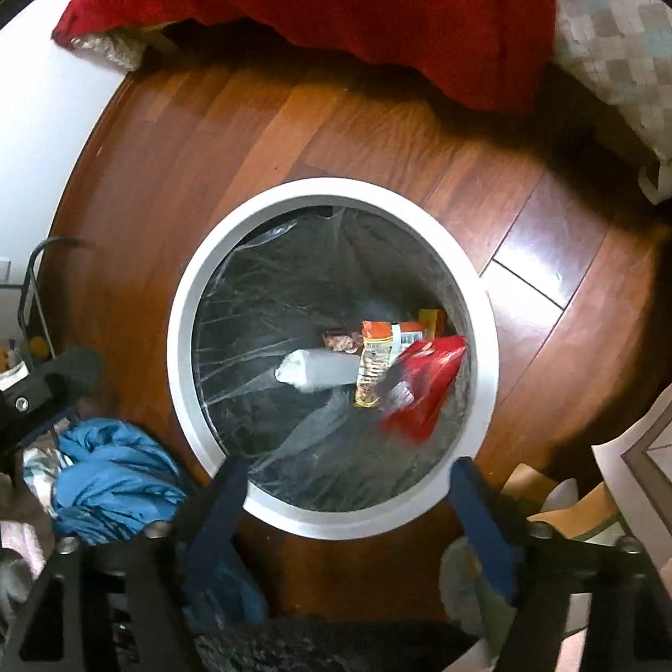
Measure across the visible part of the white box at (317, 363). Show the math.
Physical size ≈ 4.3 cm
Opposite edges: (317, 349), (317, 391)
Apparent size = 391 - 349 = 42 px
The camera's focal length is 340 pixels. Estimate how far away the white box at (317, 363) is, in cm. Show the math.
Depth = focal length · physical size / apparent size = 340 · 4.3 / 42 = 34.8 cm
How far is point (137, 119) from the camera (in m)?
0.646
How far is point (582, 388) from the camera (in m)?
0.356
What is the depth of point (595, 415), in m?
0.350
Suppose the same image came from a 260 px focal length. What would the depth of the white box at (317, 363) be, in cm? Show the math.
Depth = focal length · physical size / apparent size = 260 · 4.3 / 42 = 26.6 cm
